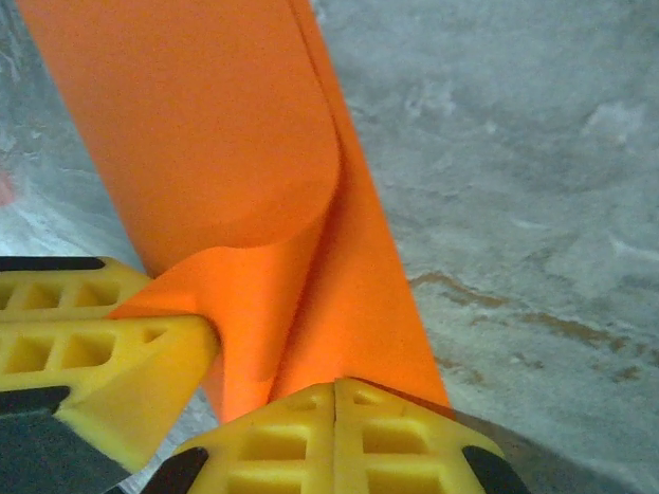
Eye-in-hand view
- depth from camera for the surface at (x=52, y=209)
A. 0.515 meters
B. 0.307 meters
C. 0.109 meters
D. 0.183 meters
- D. 0.183 meters
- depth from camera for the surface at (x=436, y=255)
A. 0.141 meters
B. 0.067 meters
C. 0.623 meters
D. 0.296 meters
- B. 0.067 meters
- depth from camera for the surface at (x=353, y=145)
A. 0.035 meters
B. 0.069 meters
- B. 0.069 meters
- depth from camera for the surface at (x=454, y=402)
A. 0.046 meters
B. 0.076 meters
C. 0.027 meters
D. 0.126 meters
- B. 0.076 meters
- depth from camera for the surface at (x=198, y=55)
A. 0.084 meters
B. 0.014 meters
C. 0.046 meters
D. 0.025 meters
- A. 0.084 meters
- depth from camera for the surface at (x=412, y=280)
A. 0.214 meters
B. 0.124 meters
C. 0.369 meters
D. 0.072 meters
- D. 0.072 meters
